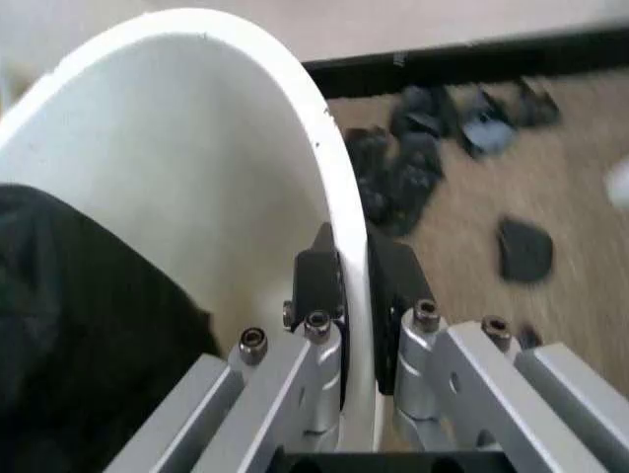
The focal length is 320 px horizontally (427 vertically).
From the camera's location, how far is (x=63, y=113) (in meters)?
0.18

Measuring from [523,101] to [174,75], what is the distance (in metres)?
0.42

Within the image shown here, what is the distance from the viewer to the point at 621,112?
375 mm

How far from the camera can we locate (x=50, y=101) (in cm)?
17.2

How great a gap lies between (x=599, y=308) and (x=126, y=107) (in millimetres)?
432

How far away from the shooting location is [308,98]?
0.14m

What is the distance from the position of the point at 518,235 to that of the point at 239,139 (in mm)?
325

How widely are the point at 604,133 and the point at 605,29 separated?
0.09 meters

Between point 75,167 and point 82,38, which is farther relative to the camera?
point 82,38

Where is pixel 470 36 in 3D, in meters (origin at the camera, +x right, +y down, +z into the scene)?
(0.193, -0.185, 0.393)

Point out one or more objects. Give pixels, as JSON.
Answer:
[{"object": "trash bin", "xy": [340, 236]}]

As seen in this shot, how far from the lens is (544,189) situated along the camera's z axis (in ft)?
1.21

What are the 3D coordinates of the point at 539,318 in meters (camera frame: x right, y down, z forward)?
(0.233, 0.063, 0.329)

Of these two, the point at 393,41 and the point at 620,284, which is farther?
the point at 393,41

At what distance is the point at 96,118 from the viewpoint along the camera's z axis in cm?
18.5

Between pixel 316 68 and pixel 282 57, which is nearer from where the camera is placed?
pixel 282 57

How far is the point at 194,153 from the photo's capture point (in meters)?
0.20

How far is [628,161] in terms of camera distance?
0.35 m
